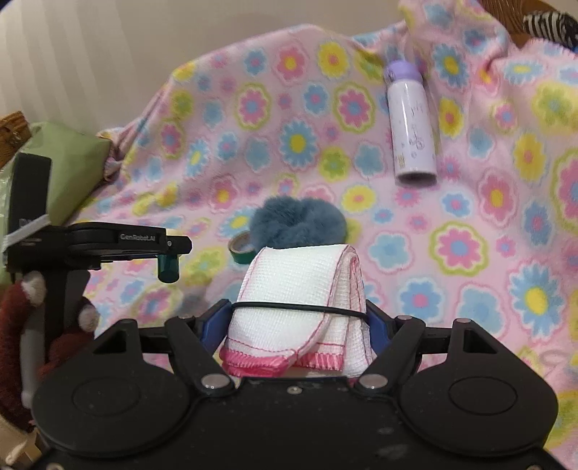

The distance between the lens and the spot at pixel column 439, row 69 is 29.9 centimetres.
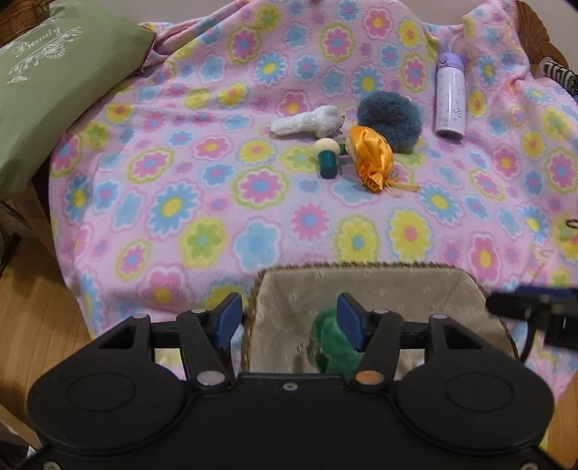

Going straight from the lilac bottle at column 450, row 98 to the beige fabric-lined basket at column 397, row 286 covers 41.6 centimetres.
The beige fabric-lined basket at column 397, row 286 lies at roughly 25.7 centimetres from the camera.
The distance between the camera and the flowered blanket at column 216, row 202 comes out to 30.0 centimetres.
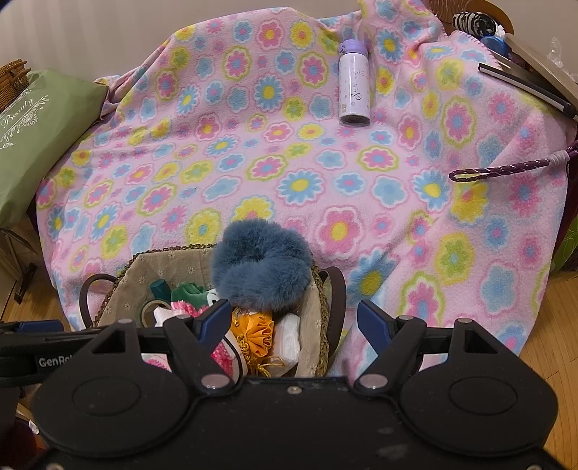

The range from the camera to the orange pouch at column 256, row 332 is 23.5 centimetres.
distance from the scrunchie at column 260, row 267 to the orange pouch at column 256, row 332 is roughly 6.3 centimetres
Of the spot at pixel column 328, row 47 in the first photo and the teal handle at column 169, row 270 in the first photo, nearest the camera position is the teal handle at column 169, row 270 in the first photo.
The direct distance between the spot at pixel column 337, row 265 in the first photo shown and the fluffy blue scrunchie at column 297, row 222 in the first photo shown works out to 17.9 centimetres.
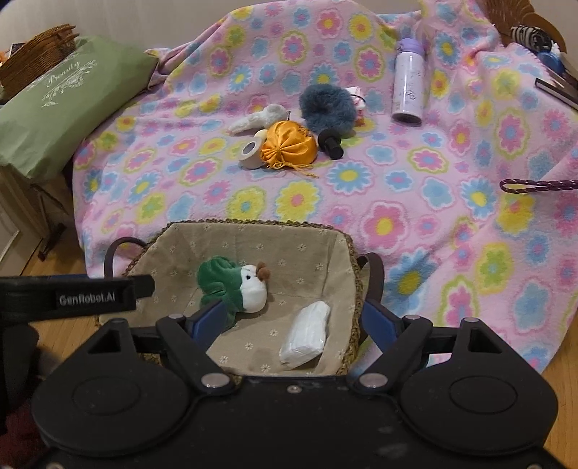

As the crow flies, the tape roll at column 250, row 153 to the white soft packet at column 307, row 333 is 27.0 centimetres.
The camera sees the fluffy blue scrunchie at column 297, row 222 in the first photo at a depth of 29.8 centimetres.
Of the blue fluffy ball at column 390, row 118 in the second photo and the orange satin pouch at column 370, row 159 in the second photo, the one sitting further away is the blue fluffy ball.
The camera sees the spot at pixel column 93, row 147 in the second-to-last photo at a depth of 48.8 centimetres.
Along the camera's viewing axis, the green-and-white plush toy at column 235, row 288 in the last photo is 28.8 centimetres out.
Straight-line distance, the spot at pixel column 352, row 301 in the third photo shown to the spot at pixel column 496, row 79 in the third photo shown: 32.7 centimetres.
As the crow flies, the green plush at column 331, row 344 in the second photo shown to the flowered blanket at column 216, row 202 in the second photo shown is 19.5 centimetres.
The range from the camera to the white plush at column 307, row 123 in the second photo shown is 38.0 centimetres.
